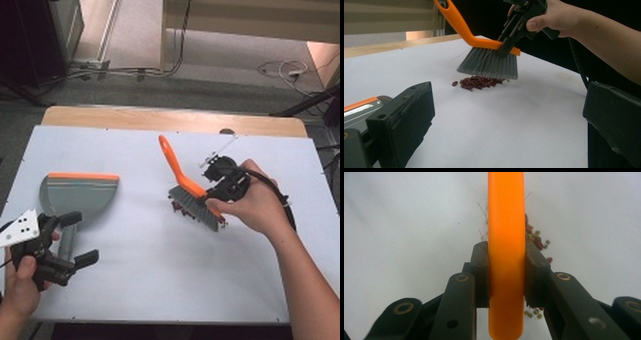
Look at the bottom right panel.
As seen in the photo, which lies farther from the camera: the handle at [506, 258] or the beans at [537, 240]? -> beans
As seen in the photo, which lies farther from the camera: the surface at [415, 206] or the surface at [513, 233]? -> surface at [415, 206]
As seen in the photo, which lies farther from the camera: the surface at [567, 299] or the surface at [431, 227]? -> surface at [431, 227]
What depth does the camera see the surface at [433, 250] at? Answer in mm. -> 194
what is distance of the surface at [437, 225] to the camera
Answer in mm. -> 195
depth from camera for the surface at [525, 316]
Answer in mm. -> 175
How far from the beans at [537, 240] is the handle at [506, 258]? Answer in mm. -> 104
